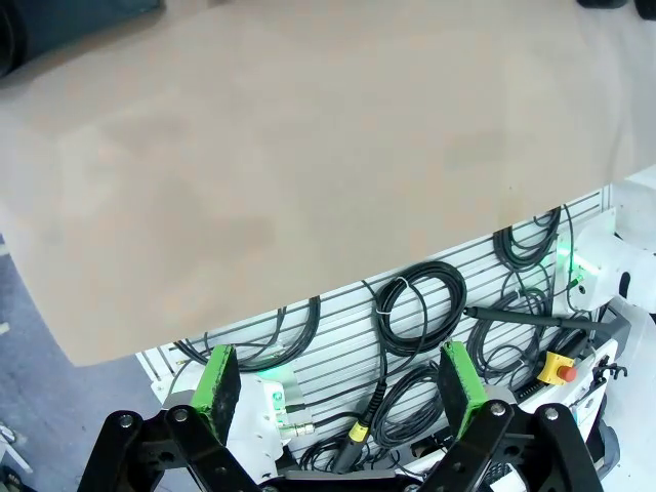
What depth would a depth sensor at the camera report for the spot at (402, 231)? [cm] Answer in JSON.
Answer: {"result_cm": 41.5}
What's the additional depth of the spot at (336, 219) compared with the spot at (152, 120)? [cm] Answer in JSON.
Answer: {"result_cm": 8.2}
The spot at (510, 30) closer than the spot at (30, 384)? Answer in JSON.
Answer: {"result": true}
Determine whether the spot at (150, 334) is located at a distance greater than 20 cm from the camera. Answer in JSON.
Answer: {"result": true}
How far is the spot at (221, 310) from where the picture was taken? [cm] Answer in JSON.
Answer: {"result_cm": 39.3}
